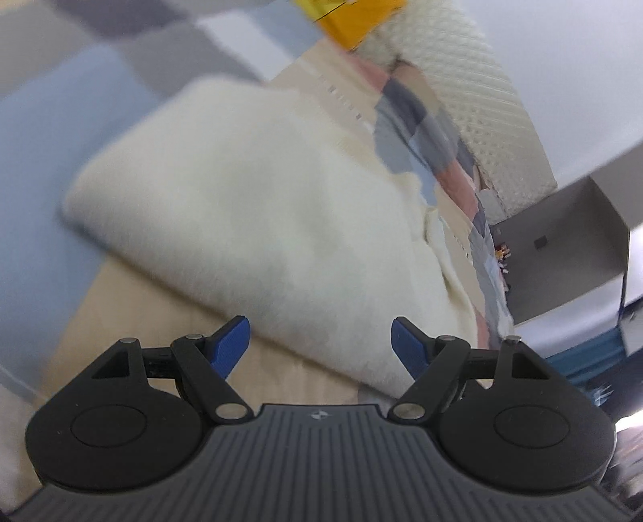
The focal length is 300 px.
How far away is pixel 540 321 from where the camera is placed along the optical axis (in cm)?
132.2

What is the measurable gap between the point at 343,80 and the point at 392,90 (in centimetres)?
22.6

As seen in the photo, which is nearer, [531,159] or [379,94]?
[379,94]

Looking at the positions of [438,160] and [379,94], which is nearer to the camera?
[379,94]

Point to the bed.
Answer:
(52, 133)

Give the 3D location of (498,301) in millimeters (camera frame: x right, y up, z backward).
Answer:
(629, -177, -940)

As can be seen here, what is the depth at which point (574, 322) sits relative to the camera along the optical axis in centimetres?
129.9

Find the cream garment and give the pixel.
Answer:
(249, 217)

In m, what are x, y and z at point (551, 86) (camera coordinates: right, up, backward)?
(1.067, 0.770, -0.933)

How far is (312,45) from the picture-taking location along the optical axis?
2.079 feet

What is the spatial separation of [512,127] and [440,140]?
0.53 m

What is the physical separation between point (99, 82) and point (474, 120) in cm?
130.1

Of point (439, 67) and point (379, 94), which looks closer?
point (379, 94)

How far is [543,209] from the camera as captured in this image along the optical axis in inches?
51.56

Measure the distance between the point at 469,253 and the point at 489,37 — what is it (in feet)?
3.06

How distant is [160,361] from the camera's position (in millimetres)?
85

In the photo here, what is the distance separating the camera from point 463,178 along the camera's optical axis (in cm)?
96.2

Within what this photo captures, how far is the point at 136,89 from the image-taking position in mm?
212

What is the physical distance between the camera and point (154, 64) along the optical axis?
9.43 inches
